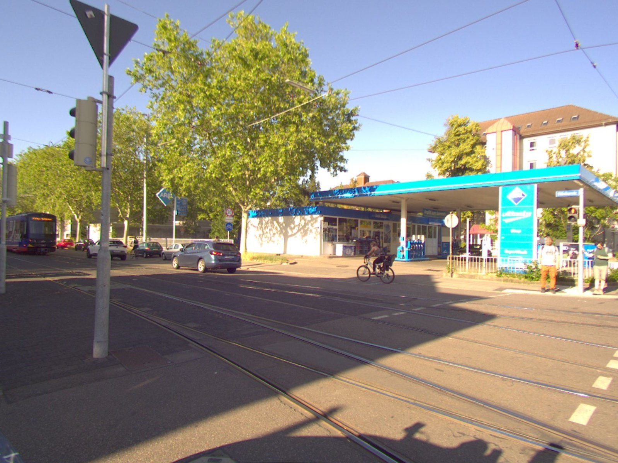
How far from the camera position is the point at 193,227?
63100 millimetres

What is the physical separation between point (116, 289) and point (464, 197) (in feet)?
78.7

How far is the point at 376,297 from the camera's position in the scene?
10.4 meters

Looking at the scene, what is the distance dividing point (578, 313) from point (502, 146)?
53723 millimetres

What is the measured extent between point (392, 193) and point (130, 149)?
24958 mm

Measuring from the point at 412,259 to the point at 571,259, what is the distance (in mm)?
13030

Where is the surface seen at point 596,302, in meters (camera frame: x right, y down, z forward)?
(7.95, 1.91, 11.21)

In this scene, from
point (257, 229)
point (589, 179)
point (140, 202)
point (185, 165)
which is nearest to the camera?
point (589, 179)

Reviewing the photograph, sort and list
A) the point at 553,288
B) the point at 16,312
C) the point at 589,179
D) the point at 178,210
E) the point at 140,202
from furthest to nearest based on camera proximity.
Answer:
the point at 140,202 > the point at 178,210 > the point at 589,179 > the point at 553,288 > the point at 16,312

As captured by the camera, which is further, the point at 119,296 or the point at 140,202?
the point at 140,202

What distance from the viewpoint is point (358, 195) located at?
2754 centimetres

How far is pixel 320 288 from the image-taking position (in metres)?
12.7

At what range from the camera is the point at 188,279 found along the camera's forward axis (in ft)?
47.3

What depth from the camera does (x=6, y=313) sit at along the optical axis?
7.12 meters

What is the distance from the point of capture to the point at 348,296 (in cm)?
1071

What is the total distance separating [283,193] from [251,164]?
137ft

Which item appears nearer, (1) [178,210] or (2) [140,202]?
(1) [178,210]

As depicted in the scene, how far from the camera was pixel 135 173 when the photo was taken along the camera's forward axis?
45727 mm

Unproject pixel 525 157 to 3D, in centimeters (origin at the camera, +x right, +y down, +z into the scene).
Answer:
(3162, -1057, 5860)

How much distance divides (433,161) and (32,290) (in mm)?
58125

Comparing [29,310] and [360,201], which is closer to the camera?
[29,310]

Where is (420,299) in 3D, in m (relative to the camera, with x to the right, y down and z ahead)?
(2.95, 1.76, 10.43)

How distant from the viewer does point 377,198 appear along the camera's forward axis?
93.8 feet
